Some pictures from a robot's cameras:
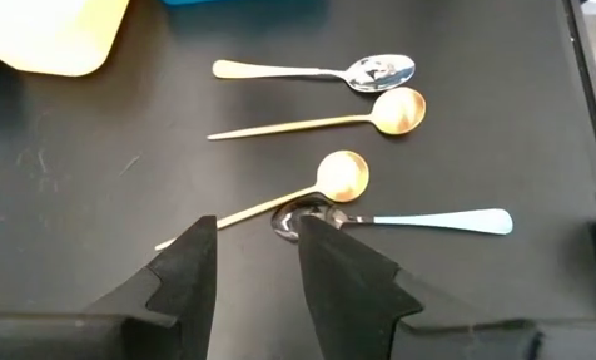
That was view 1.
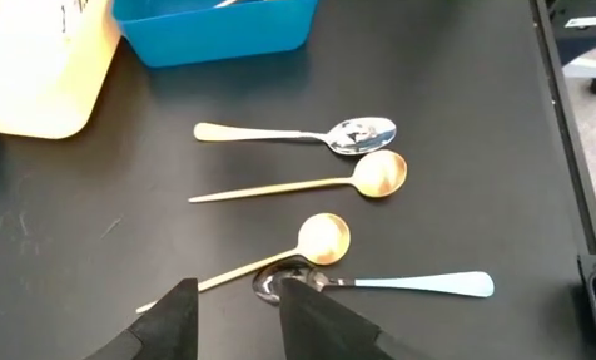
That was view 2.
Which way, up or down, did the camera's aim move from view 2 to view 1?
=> Down.
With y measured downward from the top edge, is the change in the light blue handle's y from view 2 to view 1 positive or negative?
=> Negative.
